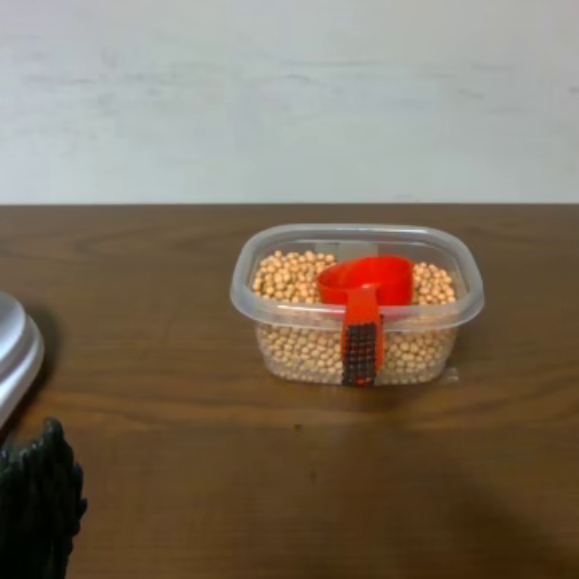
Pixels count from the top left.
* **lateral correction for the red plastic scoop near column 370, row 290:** Right
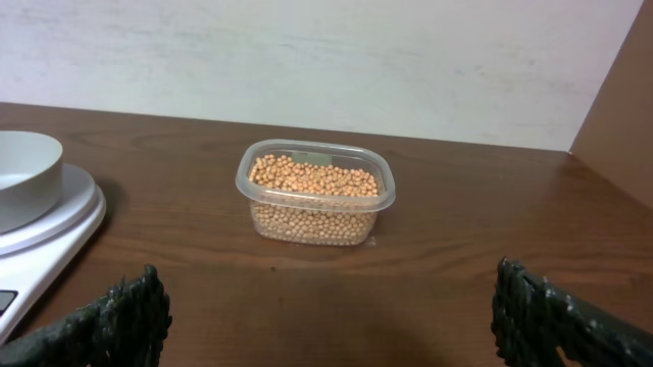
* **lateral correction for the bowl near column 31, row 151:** Left
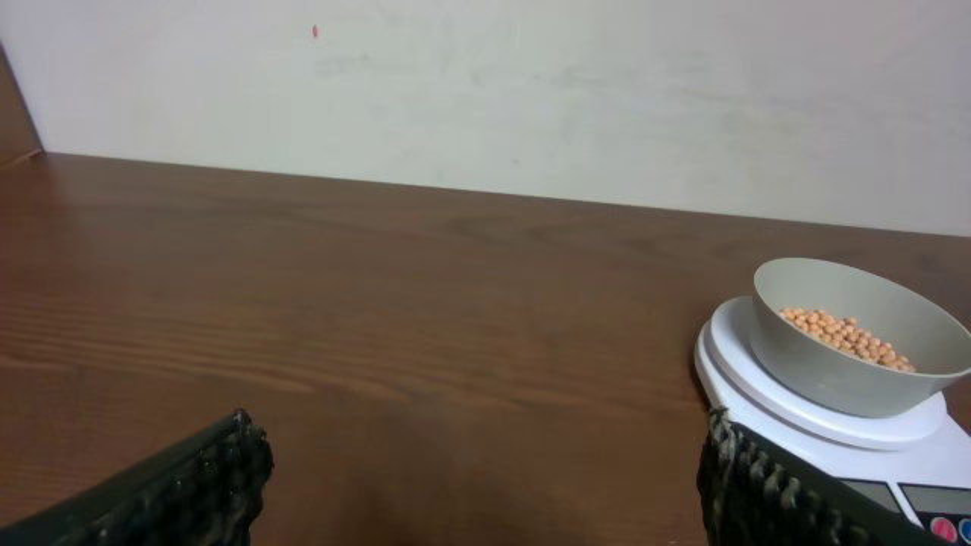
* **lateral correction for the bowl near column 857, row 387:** Right
